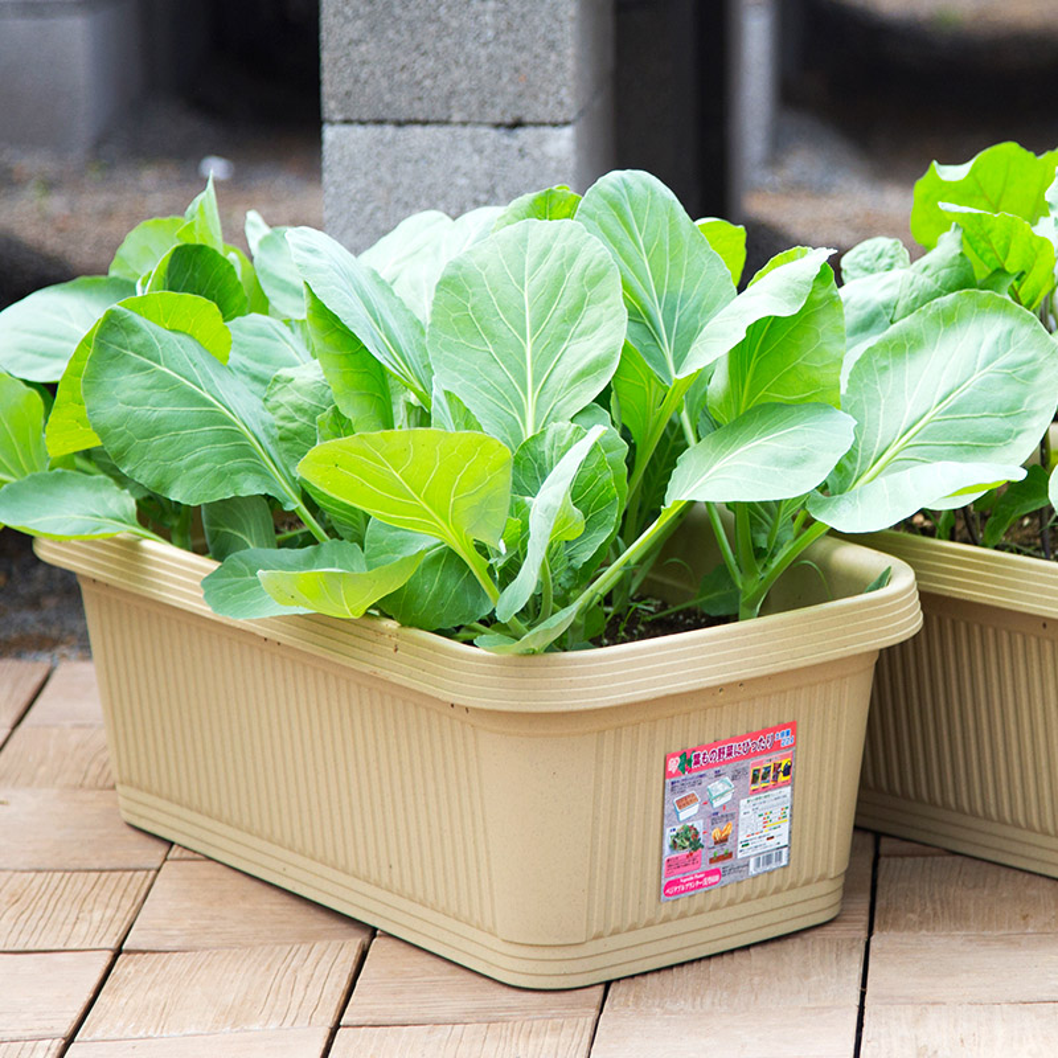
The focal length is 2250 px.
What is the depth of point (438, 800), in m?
1.677
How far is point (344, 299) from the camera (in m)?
1.614
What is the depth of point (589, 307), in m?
1.629
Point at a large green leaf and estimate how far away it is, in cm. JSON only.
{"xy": [528, 327], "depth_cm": 164.0}
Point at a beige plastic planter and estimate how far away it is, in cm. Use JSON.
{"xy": [500, 763], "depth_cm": 161.7}
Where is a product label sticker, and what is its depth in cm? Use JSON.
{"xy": [728, 811], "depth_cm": 169.3}
